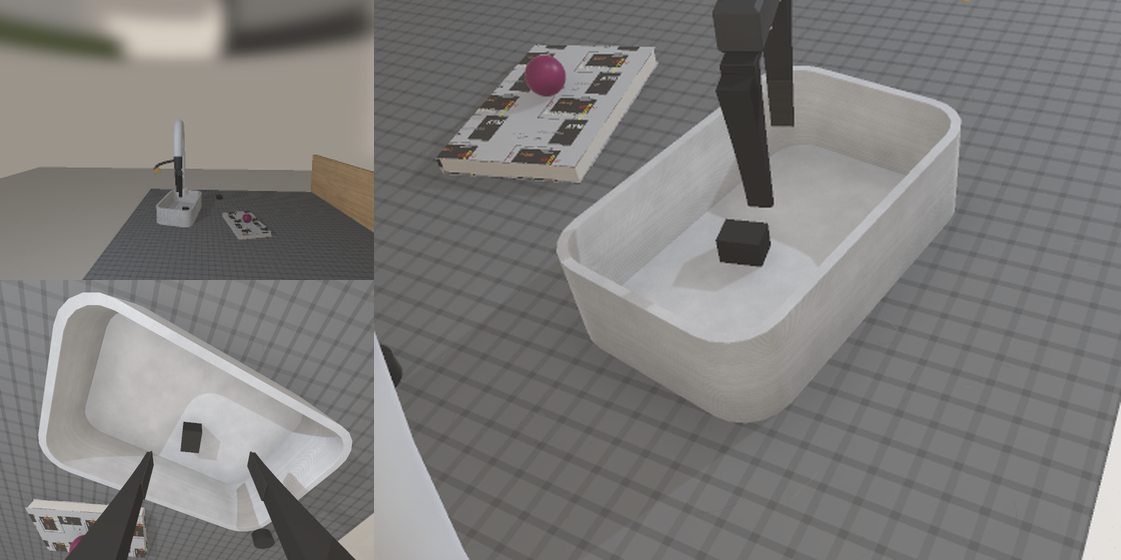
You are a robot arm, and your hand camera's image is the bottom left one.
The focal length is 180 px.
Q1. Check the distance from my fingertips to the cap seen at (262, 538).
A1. 30.5 centimeters.

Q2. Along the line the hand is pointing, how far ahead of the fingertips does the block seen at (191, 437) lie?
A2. 7.1 centimeters.

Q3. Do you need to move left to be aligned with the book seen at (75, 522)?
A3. Yep.

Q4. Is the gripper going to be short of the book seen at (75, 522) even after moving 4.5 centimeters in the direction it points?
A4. Yep.

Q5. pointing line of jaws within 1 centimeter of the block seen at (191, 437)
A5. Nope.

